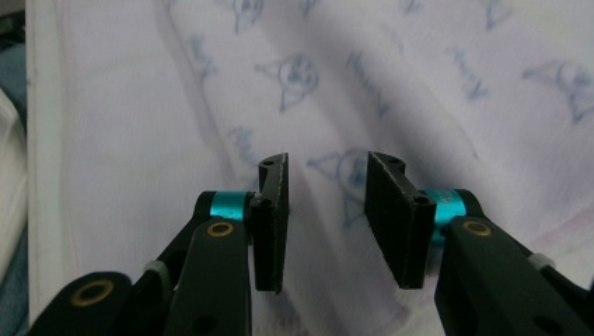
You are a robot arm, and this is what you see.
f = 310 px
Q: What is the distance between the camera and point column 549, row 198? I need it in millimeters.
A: 116 millimeters from the camera.
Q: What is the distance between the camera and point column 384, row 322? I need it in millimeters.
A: 105 millimeters from the camera.
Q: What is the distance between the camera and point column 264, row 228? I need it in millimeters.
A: 74 millimeters from the camera.
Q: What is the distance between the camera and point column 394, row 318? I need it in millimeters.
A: 99 millimeters from the camera.
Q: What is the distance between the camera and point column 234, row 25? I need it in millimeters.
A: 170 millimeters from the camera.
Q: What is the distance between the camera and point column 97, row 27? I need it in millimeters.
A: 177 millimeters from the camera.
